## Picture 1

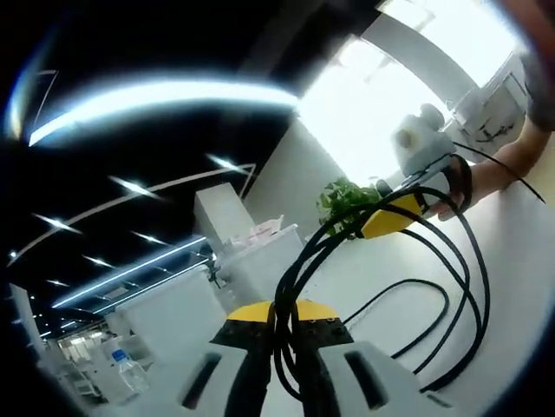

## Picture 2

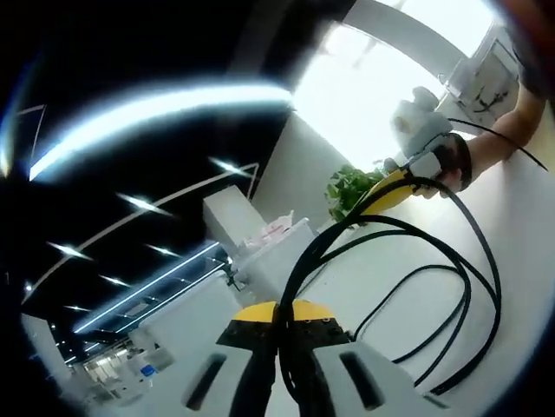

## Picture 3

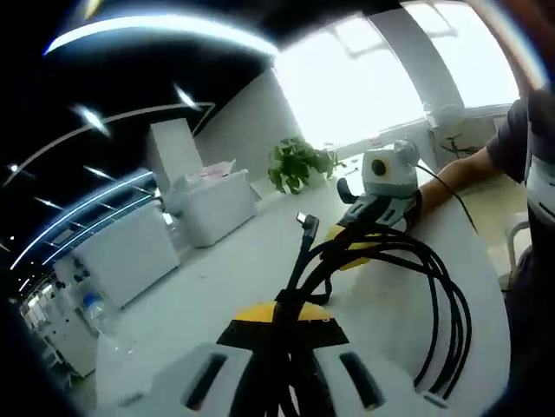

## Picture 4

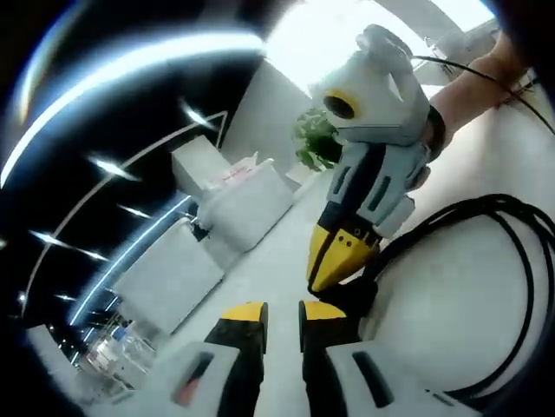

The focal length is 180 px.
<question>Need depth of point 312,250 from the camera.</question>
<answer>Approximately 0.15 metres.</answer>
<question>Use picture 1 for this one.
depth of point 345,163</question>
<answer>Approximately 2.47 metres.</answer>
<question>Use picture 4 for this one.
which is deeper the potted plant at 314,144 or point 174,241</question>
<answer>The potted plant at 314,144.</answer>
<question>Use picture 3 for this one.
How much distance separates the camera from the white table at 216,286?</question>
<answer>Approximately 0.37 metres.</answer>
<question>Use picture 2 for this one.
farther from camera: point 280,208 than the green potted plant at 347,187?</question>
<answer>Yes.</answer>
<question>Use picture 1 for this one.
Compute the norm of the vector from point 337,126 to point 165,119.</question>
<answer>Approximately 2.32 metres.</answer>
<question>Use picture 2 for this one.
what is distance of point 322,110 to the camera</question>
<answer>Approximately 2.37 metres.</answer>
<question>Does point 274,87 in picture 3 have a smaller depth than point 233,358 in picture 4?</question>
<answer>No.</answer>
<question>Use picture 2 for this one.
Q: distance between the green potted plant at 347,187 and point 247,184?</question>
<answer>Approximately 3.21 metres.</answer>
